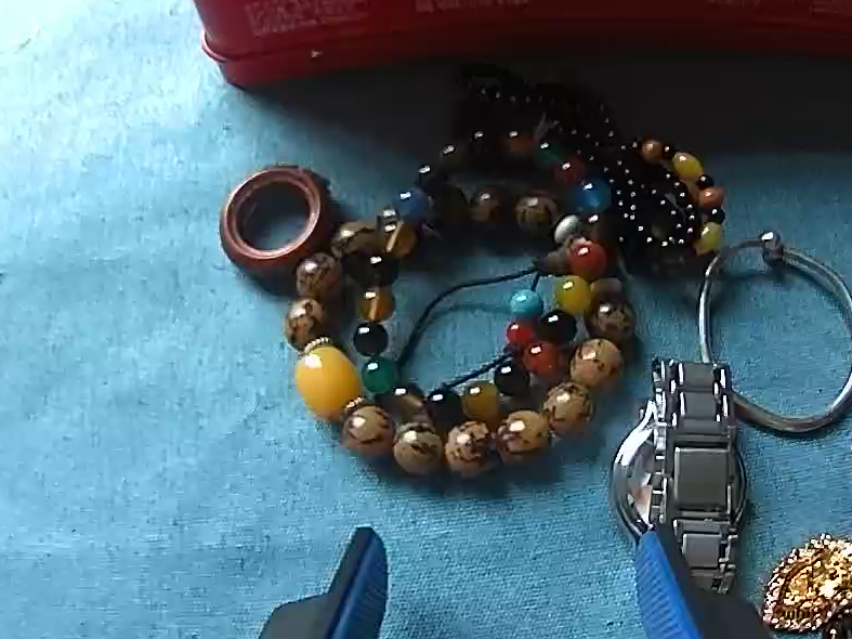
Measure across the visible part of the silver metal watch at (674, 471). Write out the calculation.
Real size ≈ 2.9 cm
Endpoints: (613, 464), (746, 481)
Size in the image = √((746 − 613)² + (481 − 464)²) = 134 px
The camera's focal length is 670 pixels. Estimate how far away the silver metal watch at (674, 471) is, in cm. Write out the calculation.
Depth = focal length × real size ÷ size in the image = 670 × 2.9 ÷ 134 = 14.5 cm
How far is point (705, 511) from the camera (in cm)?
13.0
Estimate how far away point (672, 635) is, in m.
0.097
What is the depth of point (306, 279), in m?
0.146
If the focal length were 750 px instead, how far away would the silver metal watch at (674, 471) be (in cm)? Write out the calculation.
Depth = focal length × real size ÷ size in the image = 750 × 2.9 ÷ 134 = 16.2 cm
